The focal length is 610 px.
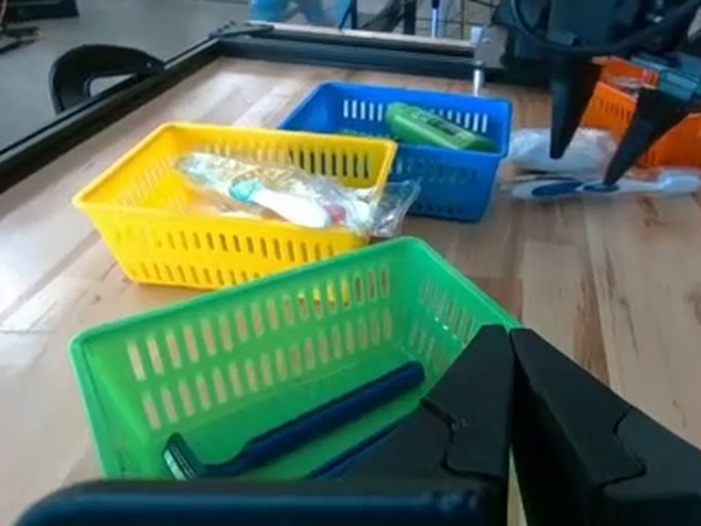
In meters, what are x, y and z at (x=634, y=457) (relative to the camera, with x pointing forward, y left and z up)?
(0.058, -0.029, -0.020)

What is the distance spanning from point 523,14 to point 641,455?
39.5 cm

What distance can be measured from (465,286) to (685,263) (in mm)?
205

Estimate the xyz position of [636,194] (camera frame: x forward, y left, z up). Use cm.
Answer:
(45.5, -22.6, 5.5)

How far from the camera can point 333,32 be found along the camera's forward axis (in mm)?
797

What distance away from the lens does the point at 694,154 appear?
0.479m

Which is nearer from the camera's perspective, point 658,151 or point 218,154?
point 218,154

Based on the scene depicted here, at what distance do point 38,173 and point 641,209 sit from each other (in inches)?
17.91

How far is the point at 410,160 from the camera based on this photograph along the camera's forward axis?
39.9 centimetres

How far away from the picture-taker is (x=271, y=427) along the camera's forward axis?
276 mm

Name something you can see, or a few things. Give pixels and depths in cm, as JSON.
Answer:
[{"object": "green basket", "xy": [288, 359], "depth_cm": 28.6}]

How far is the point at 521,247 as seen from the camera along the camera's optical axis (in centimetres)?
39.6

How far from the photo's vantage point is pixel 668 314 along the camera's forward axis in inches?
13.00

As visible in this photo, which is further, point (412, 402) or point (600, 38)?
point (600, 38)

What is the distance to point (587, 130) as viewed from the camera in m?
0.488

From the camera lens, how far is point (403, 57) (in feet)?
2.346

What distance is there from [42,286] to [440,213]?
0.804ft

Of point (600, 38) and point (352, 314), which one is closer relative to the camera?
point (352, 314)
